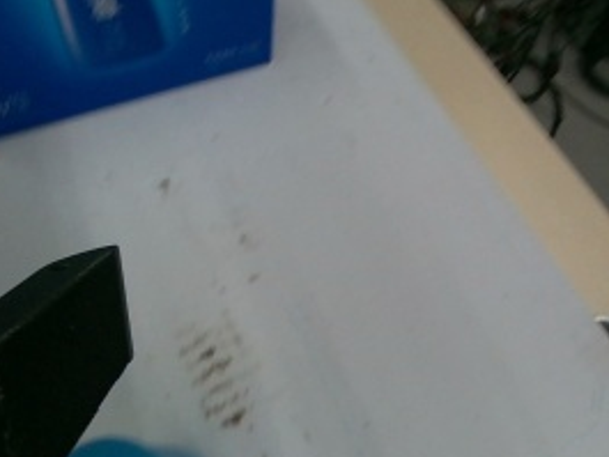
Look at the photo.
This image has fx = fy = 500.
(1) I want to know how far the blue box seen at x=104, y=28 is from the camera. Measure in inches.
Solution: About 13.6 inches.
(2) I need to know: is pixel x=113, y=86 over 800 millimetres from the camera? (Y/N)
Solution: N.
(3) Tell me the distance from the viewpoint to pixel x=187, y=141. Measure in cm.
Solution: About 40.5 centimetres.
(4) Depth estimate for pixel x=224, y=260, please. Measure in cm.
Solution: About 36.2 centimetres.
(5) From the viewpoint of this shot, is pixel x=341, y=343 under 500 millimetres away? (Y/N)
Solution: Y.
